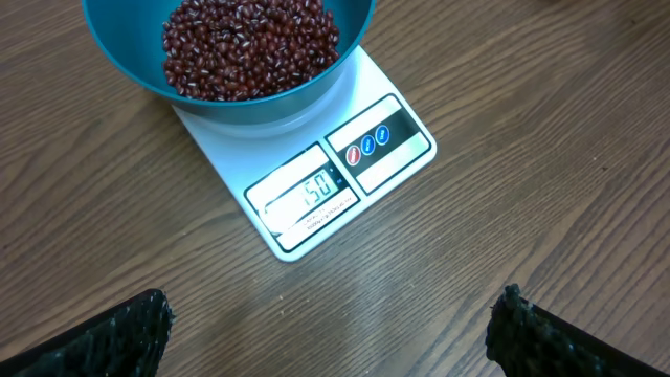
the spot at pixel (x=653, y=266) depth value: 10.6 inches
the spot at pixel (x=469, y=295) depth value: 10.1 inches
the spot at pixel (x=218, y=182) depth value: 10.5 inches
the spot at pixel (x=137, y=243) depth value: 9.9 inches
